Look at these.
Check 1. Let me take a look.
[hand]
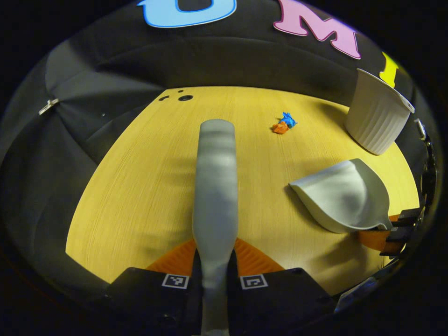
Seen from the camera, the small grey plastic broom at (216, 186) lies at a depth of 4.4 inches.
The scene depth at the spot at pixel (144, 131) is 12.9 inches.
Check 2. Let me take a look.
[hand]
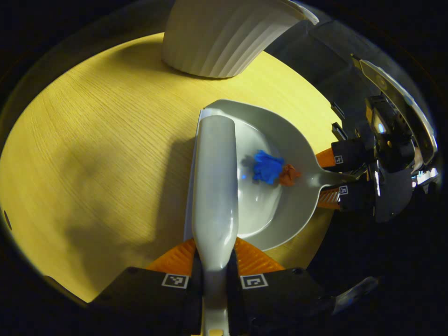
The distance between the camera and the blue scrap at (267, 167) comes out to 7.6 inches.
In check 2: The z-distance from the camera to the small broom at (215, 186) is 4.4 inches.
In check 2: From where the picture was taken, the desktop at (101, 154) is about 5.4 inches away.
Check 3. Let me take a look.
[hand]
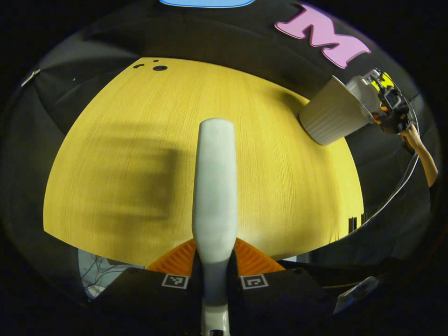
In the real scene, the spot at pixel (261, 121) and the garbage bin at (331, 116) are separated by 9.6 inches, point to point.
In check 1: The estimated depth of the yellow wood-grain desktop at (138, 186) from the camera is 8.8 inches.
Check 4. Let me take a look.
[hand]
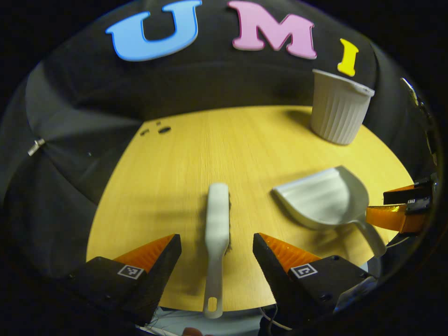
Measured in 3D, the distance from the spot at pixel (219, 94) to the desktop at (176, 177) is 17.2 inches.
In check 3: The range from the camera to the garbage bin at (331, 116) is 14.2 inches.
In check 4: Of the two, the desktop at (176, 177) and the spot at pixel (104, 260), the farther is the desktop at (176, 177).
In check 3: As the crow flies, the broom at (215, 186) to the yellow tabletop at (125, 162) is 9.4 inches.
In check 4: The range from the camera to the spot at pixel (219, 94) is 21.8 inches.
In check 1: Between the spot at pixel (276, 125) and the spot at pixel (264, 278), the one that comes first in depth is the spot at pixel (264, 278).
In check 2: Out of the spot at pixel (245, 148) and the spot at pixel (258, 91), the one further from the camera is the spot at pixel (258, 91).
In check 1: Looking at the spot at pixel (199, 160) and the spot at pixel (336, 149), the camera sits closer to the spot at pixel (199, 160).
